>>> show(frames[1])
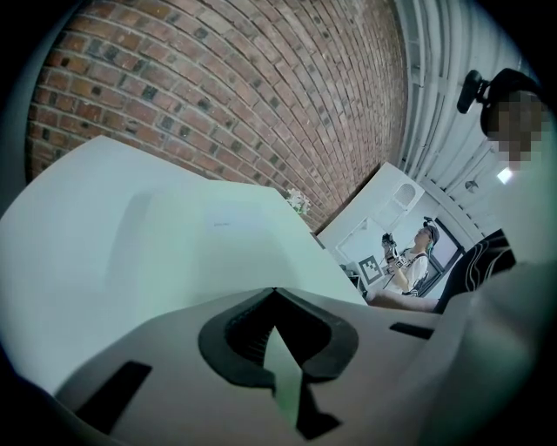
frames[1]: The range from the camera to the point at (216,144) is 42.5 cm.
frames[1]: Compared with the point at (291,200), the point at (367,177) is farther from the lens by 67.0 cm.
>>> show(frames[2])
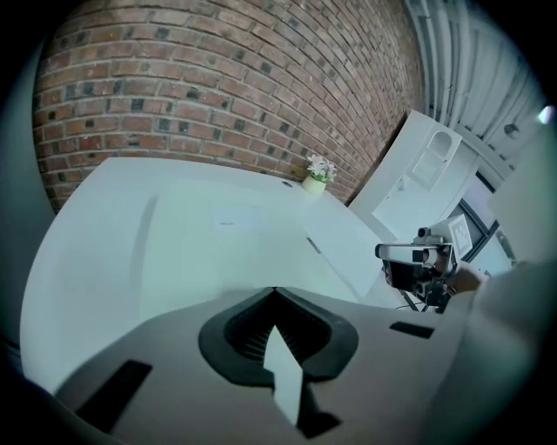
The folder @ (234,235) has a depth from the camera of 25.1 cm.
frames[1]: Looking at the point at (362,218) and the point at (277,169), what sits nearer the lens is the point at (277,169).
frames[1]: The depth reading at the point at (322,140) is 66.0 cm.
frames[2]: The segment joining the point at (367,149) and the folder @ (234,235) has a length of 123.3 cm.
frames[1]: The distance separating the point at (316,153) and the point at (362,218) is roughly 95.4 cm.
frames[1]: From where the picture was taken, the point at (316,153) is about 71.0 cm away.
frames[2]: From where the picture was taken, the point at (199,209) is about 25.7 cm away.
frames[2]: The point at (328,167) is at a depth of 62.9 cm.
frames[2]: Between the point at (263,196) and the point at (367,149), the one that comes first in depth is the point at (263,196).
